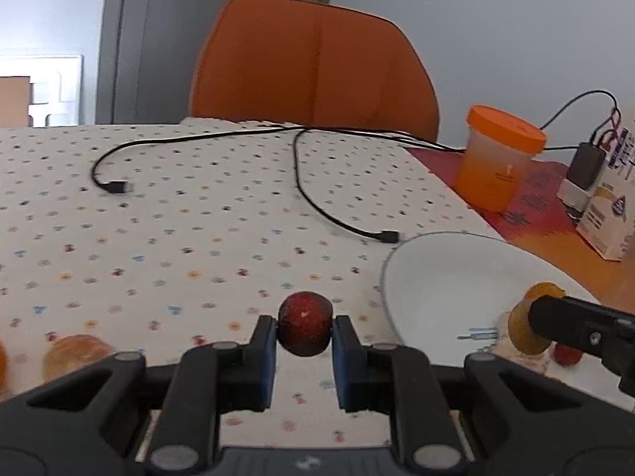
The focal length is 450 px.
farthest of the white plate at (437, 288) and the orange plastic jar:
The orange plastic jar.
